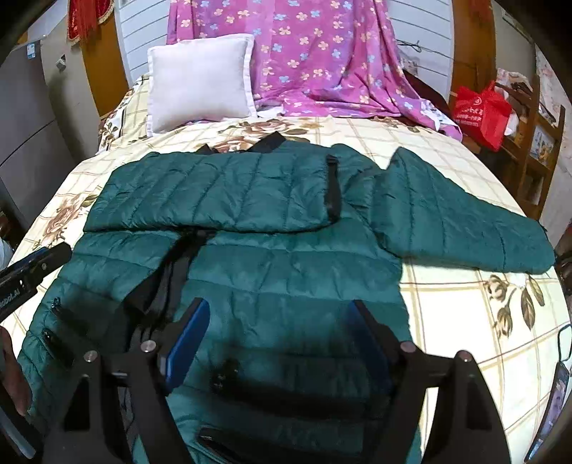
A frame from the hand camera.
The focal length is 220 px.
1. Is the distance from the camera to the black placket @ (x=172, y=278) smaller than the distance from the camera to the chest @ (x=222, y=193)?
Yes.
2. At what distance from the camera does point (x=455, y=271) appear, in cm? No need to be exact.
19 cm.
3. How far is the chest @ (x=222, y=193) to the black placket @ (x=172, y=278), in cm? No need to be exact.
11 cm.
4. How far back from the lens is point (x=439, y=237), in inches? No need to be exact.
7 in.
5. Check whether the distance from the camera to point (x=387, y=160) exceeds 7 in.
Yes.
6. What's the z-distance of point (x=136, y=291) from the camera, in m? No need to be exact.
0.17 m.
